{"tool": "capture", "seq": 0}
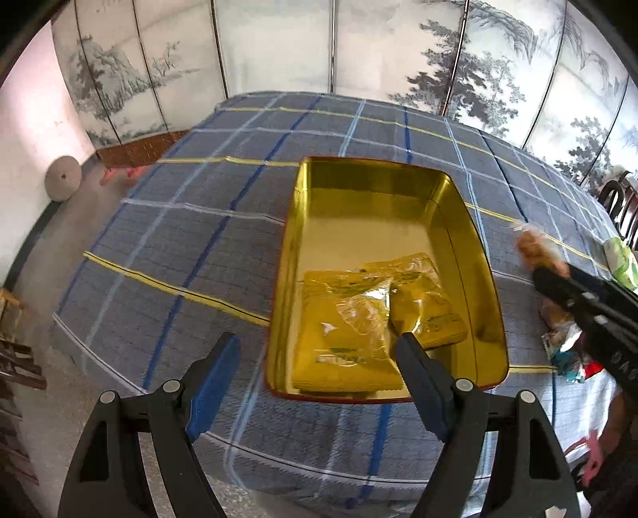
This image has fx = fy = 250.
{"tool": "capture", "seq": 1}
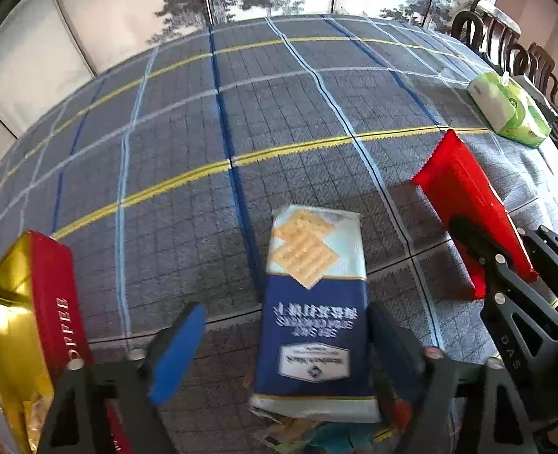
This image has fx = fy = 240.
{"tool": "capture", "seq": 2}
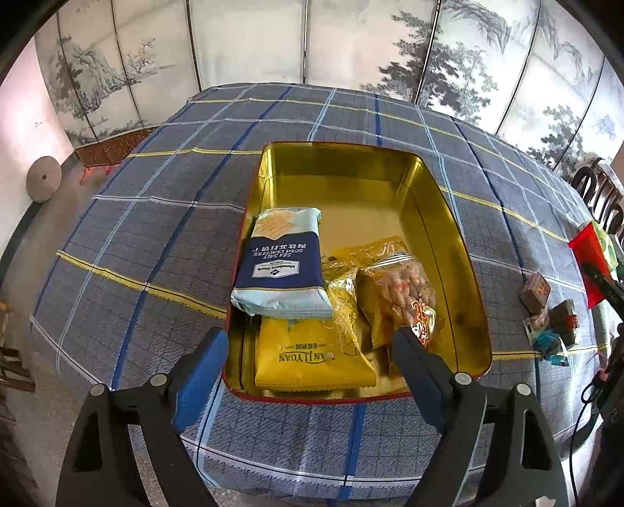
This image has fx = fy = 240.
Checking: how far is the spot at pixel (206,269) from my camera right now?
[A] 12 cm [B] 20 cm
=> [B]
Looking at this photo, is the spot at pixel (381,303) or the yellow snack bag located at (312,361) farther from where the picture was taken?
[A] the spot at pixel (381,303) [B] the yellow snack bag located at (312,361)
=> [A]
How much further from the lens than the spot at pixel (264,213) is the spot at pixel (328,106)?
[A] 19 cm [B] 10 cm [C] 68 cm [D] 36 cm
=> [A]
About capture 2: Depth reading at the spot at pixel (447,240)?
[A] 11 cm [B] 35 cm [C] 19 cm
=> [C]
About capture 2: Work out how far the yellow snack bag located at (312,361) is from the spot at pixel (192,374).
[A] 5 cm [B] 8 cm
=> [B]
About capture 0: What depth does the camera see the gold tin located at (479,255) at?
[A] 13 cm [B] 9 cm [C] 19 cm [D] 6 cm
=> [C]
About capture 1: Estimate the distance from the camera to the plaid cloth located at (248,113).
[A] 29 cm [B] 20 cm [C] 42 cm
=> [B]
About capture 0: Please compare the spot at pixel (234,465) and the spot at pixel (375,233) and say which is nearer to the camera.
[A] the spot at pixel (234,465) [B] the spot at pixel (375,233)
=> [A]
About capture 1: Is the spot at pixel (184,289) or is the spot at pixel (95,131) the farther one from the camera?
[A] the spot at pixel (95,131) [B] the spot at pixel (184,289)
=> [A]
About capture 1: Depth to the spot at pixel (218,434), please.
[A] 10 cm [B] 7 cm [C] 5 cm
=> [A]
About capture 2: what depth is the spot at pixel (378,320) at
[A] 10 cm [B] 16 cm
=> [B]
